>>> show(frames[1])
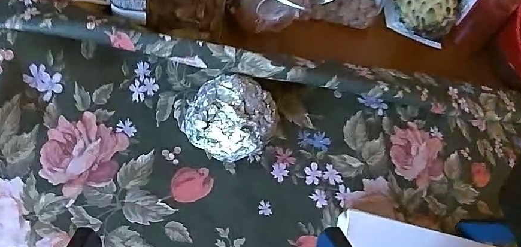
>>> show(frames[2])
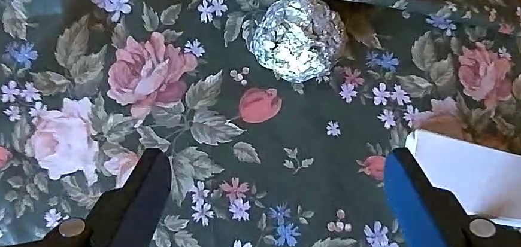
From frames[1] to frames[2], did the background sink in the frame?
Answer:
No
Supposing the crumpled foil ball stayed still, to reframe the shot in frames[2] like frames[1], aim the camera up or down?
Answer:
Up
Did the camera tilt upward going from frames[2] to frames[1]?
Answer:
Yes
